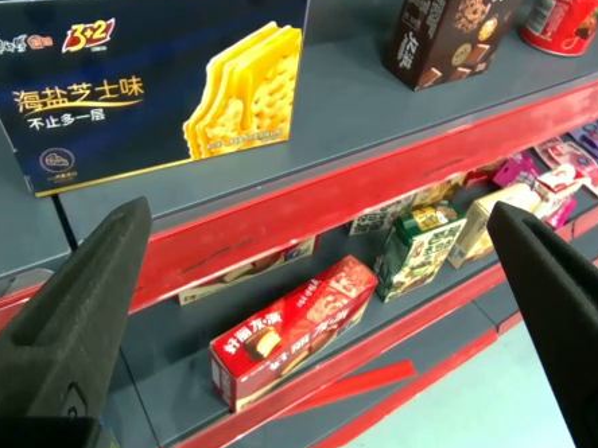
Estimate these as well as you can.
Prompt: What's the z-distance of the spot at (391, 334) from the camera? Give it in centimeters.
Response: 69.5

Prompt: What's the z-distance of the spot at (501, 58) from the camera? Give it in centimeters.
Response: 41.2

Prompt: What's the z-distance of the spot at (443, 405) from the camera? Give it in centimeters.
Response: 115.6

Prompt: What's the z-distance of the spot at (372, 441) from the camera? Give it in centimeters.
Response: 105.5

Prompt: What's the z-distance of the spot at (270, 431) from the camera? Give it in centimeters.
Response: 80.4

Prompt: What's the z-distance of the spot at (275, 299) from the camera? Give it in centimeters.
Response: 68.8

